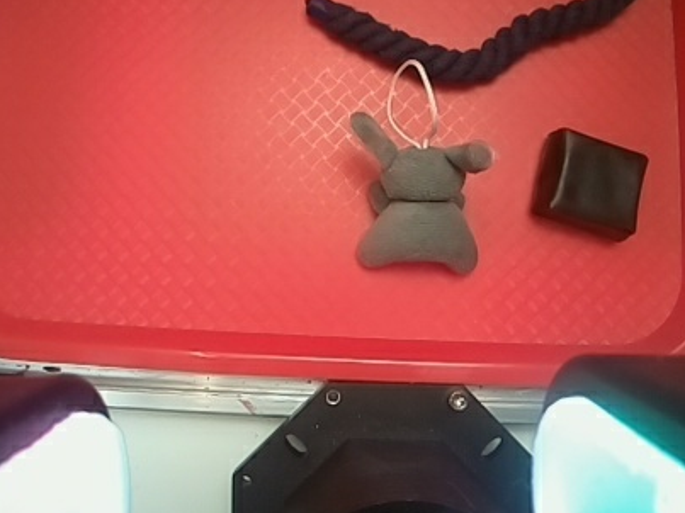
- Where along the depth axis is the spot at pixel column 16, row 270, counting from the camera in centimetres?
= 26.9
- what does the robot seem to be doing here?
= it looks like it's getting ready to pick something up from the tray, though nothing is being held yet.
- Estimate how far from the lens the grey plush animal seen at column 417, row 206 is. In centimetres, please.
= 24.8
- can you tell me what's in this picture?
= a red textured tray holds a small grey animal-like toy with a string loop, a dark block and a dark twisted rope, with parts of a gripper along the bottom edge.
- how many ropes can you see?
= there's one rope, near the top of the picture.
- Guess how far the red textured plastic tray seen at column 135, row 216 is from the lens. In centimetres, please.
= 27.1
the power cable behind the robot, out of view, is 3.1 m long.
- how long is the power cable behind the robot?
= 3.1 m
